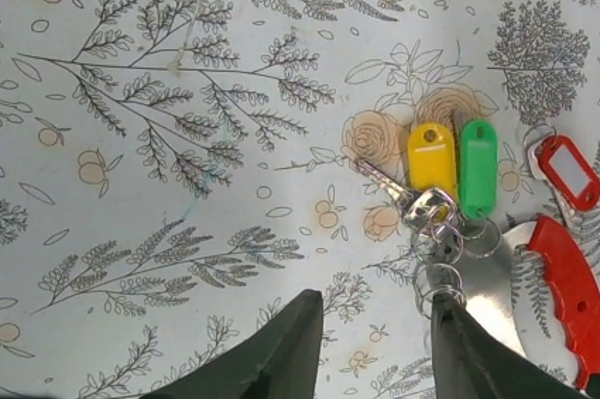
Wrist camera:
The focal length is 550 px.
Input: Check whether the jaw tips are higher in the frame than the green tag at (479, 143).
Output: No.
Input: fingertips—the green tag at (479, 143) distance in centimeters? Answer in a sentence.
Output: That's about 14.5 cm.
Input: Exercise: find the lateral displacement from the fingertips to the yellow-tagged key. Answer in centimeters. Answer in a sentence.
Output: That's 2.6 cm right.
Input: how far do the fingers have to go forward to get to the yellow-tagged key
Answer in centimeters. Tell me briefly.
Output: Still 11.3 cm.
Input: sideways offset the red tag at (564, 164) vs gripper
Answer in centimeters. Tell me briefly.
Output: From here, 9.9 cm right.
